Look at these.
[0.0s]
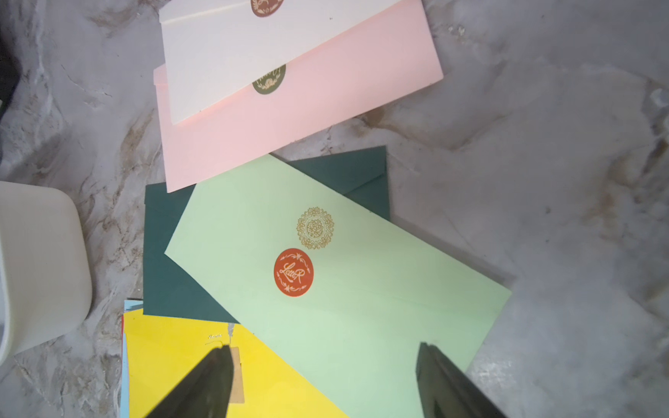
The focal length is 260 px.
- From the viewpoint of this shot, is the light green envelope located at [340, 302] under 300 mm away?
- Yes.
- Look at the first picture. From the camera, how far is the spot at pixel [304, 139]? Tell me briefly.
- The depth of the spot at pixel [304, 139] is 181 mm.
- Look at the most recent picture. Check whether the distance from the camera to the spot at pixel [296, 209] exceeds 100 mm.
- Yes.
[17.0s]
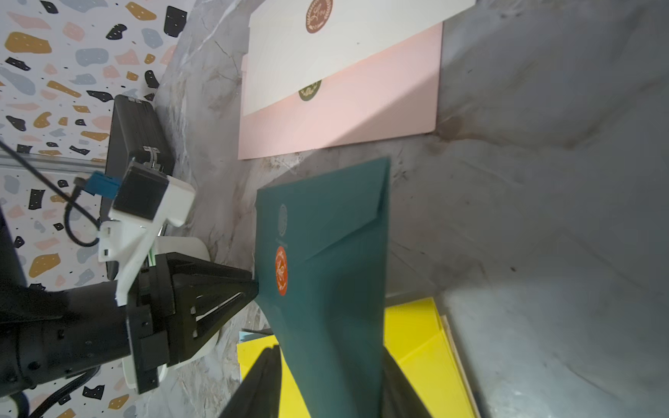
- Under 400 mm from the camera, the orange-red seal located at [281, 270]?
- Yes.
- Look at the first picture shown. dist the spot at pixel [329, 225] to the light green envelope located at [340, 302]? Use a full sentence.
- Taking depth into account, the spot at pixel [329, 225] and the light green envelope located at [340, 302] are 48 mm apart.
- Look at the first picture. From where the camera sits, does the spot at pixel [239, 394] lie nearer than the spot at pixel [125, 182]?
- Yes.
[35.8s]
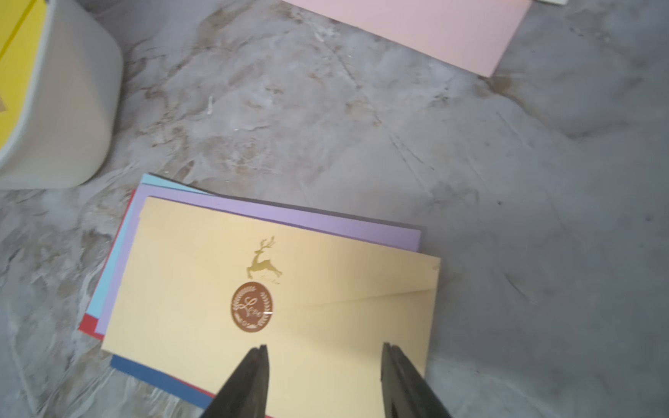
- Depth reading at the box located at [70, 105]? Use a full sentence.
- Along the camera's viewing axis, the box located at [70, 105] is 182 mm out.
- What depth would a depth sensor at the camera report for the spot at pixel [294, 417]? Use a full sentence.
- In camera coordinates, the spot at pixel [294, 417] has a depth of 157 mm.
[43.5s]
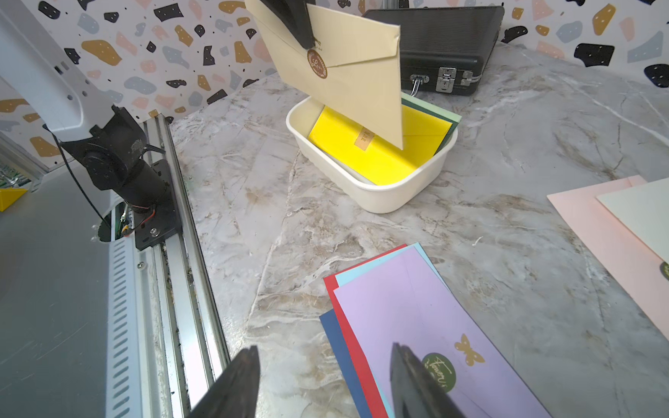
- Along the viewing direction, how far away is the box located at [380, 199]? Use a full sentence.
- The photo places the box located at [380, 199] at a depth of 318 mm.
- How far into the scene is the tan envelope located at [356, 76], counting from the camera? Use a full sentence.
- The tan envelope located at [356, 76] has a depth from the camera of 238 mm.
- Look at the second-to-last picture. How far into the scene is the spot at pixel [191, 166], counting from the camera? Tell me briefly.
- The depth of the spot at pixel [191, 166] is 205 mm.
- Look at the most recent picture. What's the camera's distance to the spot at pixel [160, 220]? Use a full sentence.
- The distance from the camera to the spot at pixel [160, 220] is 405 mm.
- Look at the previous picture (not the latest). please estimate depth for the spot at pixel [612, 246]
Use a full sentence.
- The spot at pixel [612, 246] appears at a camera distance of 146 mm.
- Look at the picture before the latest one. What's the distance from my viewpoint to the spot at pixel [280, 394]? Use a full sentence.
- The estimated depth of the spot at pixel [280, 394] from the camera is 160 mm.
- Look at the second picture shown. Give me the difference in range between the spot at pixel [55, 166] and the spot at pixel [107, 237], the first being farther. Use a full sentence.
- From the viewpoint, the spot at pixel [55, 166] is farther than the spot at pixel [107, 237] by approximately 480 mm.
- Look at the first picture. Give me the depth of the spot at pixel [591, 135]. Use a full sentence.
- The range from the camera to the spot at pixel [591, 135] is 132 mm.
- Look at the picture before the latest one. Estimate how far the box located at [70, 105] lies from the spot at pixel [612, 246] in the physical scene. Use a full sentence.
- The estimated distance from the box located at [70, 105] to the spot at pixel [612, 246] is 359 mm.
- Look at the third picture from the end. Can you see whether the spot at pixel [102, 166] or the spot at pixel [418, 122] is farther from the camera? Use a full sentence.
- Of the spot at pixel [102, 166] and the spot at pixel [418, 122], the camera is farther from the spot at pixel [102, 166].
